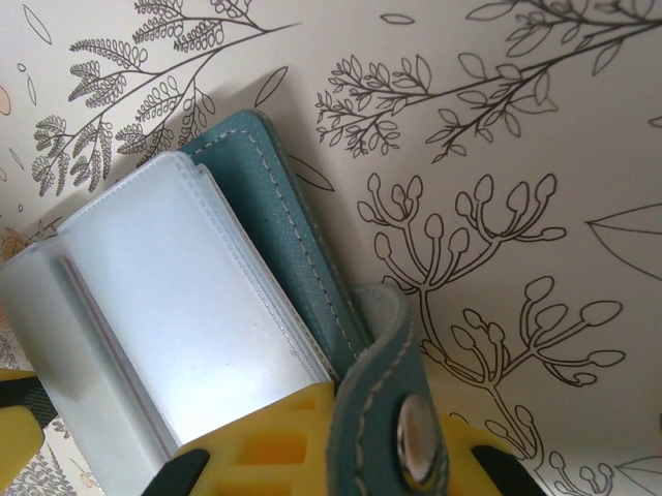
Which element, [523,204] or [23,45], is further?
[23,45]

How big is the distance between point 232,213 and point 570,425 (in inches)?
3.07

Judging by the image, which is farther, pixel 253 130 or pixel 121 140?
pixel 121 140

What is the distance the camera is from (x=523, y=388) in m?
0.076

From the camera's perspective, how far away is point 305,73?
7.7 cm

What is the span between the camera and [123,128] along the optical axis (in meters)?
0.106

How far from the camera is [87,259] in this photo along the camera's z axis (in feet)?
0.359

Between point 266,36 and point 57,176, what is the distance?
91 millimetres

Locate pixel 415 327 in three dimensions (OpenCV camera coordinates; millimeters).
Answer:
(17, 16, 83)

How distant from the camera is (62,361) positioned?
134 millimetres

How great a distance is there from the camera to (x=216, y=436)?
66mm

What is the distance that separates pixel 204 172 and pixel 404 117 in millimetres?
43

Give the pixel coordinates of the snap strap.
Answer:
(395,415)

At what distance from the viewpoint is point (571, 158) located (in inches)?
2.41

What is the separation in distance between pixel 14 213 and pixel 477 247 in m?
0.163

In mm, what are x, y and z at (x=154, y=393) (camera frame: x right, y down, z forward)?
(-53, 43, 118)

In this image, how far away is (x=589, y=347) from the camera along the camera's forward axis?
2.69 inches

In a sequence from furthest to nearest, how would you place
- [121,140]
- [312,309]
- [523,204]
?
[121,140] > [312,309] > [523,204]
